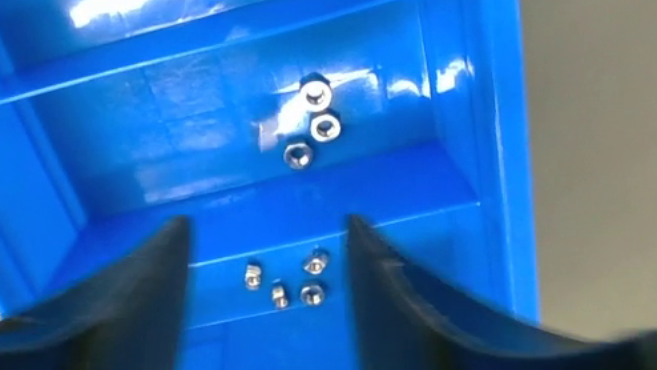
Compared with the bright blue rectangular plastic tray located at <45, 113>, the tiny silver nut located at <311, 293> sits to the right in the photo.
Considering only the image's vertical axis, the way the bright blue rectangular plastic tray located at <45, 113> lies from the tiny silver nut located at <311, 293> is up.
